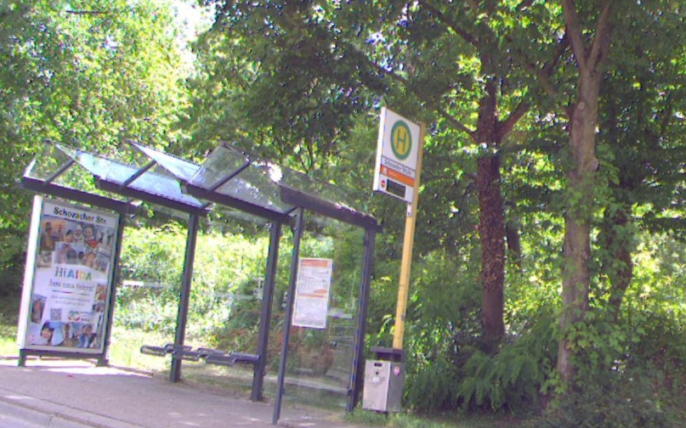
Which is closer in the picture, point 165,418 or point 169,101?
point 165,418

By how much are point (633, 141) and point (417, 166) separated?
13.7ft

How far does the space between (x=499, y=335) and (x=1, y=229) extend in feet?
47.2

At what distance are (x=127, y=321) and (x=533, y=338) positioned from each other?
32.0 feet

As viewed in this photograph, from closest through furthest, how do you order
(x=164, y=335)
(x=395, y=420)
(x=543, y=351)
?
(x=395, y=420), (x=543, y=351), (x=164, y=335)

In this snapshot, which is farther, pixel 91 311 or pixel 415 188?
pixel 91 311

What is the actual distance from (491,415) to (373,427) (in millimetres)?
3256

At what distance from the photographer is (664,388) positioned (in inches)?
474

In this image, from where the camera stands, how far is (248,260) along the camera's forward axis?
20.4 metres

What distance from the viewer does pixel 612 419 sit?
896cm

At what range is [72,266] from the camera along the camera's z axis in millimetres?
12173

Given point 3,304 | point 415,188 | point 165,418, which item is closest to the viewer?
point 165,418

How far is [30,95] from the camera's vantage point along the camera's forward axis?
1616cm

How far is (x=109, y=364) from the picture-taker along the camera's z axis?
12620mm

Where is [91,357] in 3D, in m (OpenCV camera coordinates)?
(-3.58, 2.01, 12.41)

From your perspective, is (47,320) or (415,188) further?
(47,320)

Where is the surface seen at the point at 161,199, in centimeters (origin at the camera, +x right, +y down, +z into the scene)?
(-235, -15, 1144)

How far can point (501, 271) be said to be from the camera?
13577mm

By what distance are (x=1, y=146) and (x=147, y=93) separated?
5008mm

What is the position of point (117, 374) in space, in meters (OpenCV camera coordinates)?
(-3.06, 2.15, 11.76)

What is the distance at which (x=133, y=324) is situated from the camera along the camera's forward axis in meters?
18.2

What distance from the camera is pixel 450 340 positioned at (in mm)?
12480

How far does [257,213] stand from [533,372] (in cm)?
427
